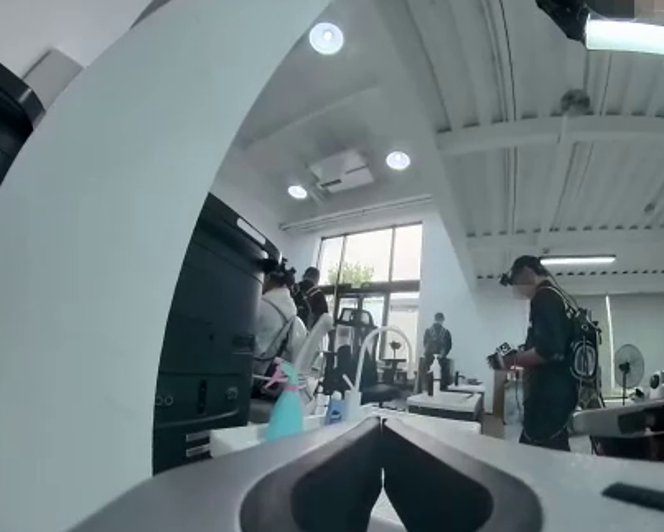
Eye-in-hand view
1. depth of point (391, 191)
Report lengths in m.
Close to 5.658 metres.
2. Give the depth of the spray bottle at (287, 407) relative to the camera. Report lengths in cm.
Its depth is about 50.8 centimetres.
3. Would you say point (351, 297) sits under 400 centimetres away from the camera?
No
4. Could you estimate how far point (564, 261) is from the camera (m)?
The camera is 2.671 metres from point (564, 261).
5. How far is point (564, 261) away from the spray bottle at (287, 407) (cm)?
Somewhere around 407.1 centimetres.
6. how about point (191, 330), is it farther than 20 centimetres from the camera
Yes
